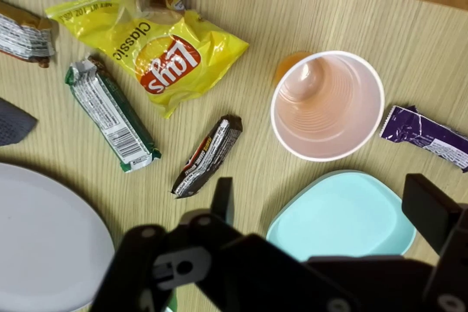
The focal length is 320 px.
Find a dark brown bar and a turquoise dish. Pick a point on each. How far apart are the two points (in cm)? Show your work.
Dark brown bar: at (206, 157), depth ~ 36.4 cm
Turquoise dish: at (339, 216), depth ~ 44.4 cm
Offset across the image ~ 19.1 cm
Depth offset = 44.4 - 36.4 = 8.0 cm
Total distance = sqrt(offset across the image**2 + depth offset**2) = sqrt(19.1**2 + 8.0**2) = 20.7 cm
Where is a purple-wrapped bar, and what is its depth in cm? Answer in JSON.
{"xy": [434, 136], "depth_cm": 37.1}
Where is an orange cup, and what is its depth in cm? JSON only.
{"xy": [326, 108], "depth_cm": 33.2}
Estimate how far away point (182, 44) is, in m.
0.281
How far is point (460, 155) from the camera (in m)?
0.388
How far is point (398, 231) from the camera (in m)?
0.449
